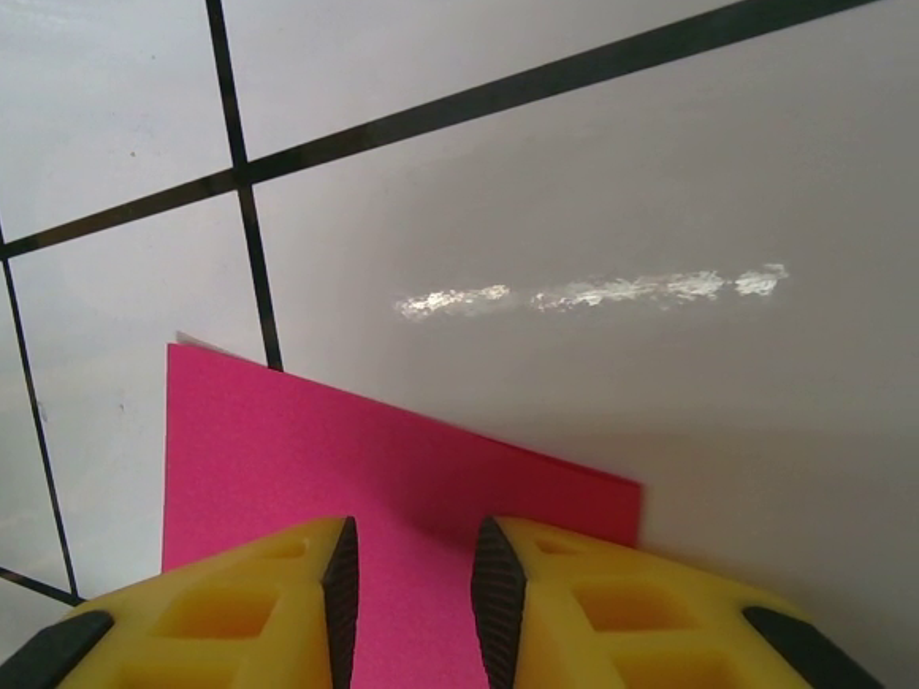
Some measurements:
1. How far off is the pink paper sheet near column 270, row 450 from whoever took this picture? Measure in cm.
11.7 centimetres
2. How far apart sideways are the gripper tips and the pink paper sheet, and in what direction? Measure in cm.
Left by 2.9 centimetres
